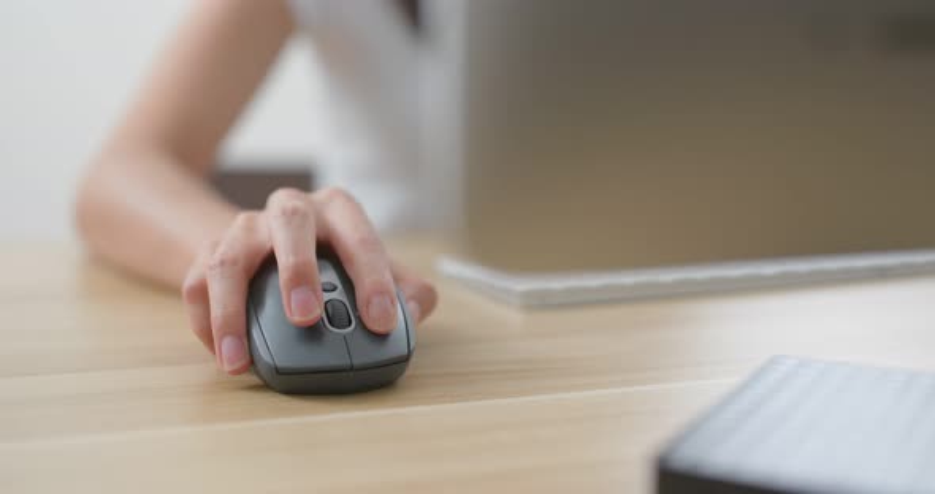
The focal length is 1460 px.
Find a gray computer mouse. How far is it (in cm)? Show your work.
Location: (324, 341)
Edge pixels: (248, 319), (408, 361)
Span in the image = sqrt((408 - 248)**2 + (361 - 319)**2) = 165 px
Physical span ~ 6.6 cm
Distance = focal length * physical span / span in the image = 1460 * 6.6 / 165 = 58.4 cm
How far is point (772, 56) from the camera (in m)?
0.774
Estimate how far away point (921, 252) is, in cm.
85.8
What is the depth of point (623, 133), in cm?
75.4
